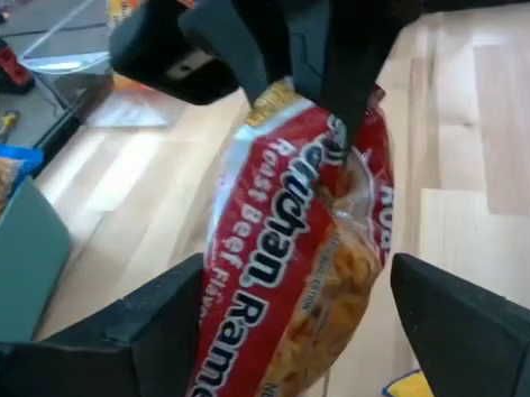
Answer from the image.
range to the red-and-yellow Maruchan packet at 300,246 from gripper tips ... 19 mm
